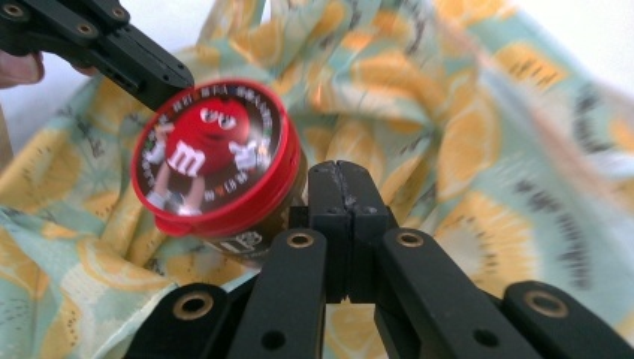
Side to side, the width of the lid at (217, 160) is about 5.9 cm.
